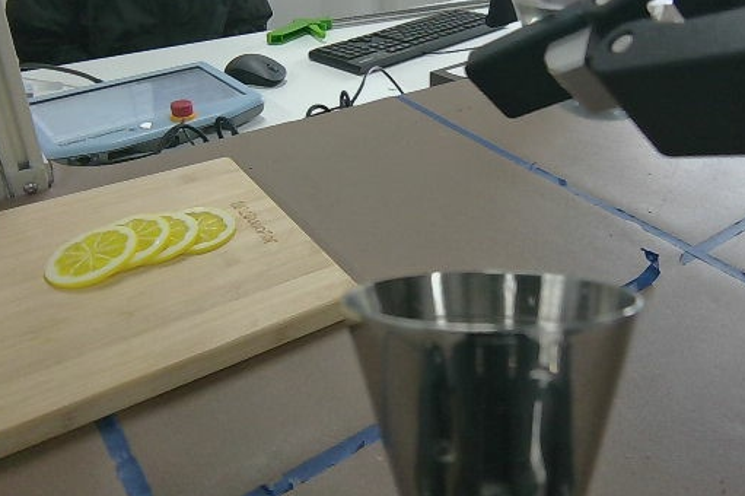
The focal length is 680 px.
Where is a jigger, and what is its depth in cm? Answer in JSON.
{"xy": [490, 369], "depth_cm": 9.7}
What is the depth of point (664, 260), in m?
0.499
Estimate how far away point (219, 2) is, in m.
1.592
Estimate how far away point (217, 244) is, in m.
0.473
